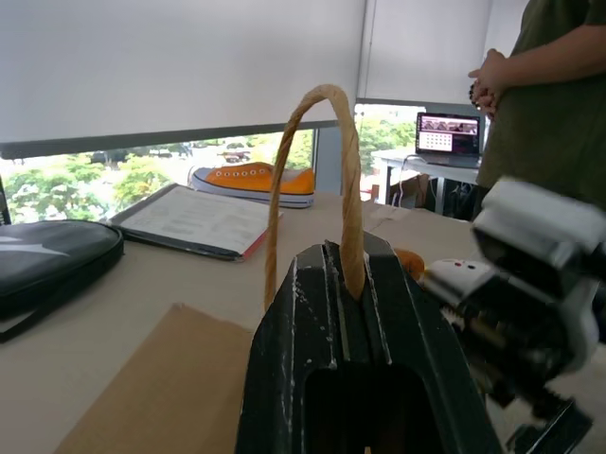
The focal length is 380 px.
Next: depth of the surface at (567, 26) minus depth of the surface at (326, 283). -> by 763 mm
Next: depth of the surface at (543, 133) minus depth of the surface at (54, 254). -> by 446 mm
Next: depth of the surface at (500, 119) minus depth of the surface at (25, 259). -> by 511 mm
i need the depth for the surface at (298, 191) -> 733 mm.
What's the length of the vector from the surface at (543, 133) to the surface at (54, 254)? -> Somewhere around 994 mm.
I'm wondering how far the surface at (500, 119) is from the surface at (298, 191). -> About 564 mm apart.
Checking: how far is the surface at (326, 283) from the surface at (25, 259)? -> Roughly 468 mm in a straight line.
